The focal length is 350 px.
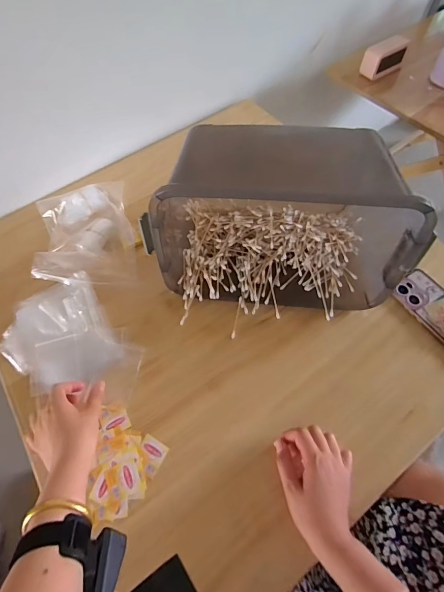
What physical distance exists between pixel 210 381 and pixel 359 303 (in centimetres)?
28.2

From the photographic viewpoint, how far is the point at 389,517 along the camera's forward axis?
516 millimetres

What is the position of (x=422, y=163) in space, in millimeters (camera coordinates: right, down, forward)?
(694, -470, 1203)

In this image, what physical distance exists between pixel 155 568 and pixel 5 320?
45.3 cm

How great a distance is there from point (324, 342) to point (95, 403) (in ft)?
1.204

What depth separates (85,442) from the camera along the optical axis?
44.7cm

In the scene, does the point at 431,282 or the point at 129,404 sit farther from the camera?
the point at 431,282

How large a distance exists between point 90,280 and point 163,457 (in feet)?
1.018

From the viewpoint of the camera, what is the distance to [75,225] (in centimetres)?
68.0

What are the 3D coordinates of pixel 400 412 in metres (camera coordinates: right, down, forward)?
(0.267, 0.168, 0.583)

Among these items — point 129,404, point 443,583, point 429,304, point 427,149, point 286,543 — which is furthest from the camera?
point 427,149

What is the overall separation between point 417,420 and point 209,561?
0.350 m

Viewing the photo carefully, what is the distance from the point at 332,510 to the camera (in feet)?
1.504

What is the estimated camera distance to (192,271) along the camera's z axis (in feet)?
2.043

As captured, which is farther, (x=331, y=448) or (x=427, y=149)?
(x=427, y=149)

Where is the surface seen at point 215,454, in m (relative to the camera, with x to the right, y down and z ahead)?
(-0.012, 0.219, 0.541)

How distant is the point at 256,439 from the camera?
0.559 meters

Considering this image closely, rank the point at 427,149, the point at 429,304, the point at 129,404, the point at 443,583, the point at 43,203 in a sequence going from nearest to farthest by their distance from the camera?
1. the point at 443,583
2. the point at 129,404
3. the point at 429,304
4. the point at 43,203
5. the point at 427,149

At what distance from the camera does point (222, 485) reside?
1.723 ft

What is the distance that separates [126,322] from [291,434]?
1.003 ft

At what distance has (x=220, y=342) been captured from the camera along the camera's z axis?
0.602 meters

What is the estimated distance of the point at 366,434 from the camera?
22.65 inches

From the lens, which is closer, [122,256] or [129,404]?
[129,404]
